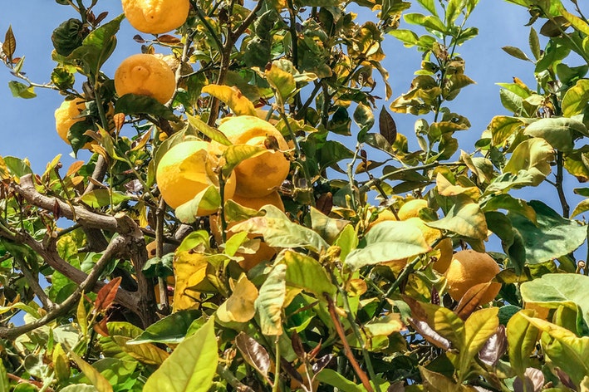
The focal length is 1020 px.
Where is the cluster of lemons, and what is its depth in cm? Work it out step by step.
Pixel: (242, 182)
Opposite edges: (155, 175), (287, 173)
Size in the image = √((287 − 155)² + (175 − 173)²) = 132 px
Physical size ≈ 13.1 cm
Depth = focal length × physical size ÷ size in the image = 1020 × 13.1 ÷ 132 = 101.2 cm
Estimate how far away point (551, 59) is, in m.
1.30
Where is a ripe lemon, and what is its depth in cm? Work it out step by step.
Pixel: (261, 164)
Opposite edges: (246, 115), (268, 193)
Size in the image = √((268 − 246)² + (193 − 115)²) = 81 px
Physical size ≈ 8.2 cm
Depth = focal length × physical size ÷ size in the image = 1020 × 8.2 ÷ 81 = 103.3 cm
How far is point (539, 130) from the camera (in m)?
1.06
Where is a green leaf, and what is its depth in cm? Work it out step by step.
Pixel: (282, 231)
Opposite edges: (236, 224), (328, 245)
Size in the image = √((328 − 236)² + (245 − 224)²) = 94 px
Physical size ≈ 7.7 cm
Depth = focal length × physical size ÷ size in the image = 1020 × 7.7 ÷ 94 = 83.6 cm
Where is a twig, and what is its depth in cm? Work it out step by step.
Pixel: (34, 283)
Opposite edges: (15, 256), (51, 309)
Size in the image = √((51 − 15)² + (309 − 256)²) = 64 px
Physical size ≈ 7.8 cm
Depth = focal length × physical size ÷ size in the image = 1020 × 7.8 ÷ 64 = 124.3 cm
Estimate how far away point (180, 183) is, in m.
1.00
